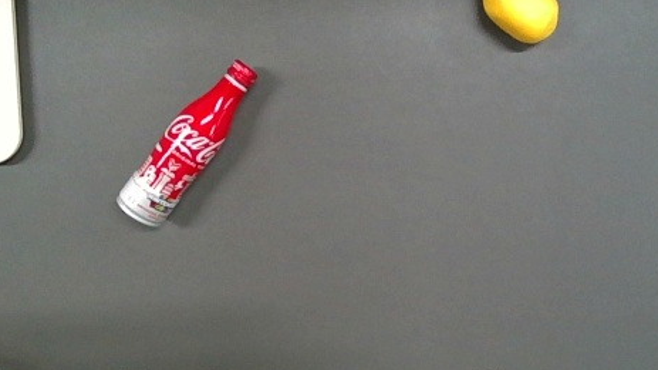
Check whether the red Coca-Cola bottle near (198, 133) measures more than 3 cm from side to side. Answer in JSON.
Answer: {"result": true}
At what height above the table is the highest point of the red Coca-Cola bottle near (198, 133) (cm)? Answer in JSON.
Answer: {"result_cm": 4.5}
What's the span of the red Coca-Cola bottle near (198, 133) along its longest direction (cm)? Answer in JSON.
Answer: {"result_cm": 19.0}
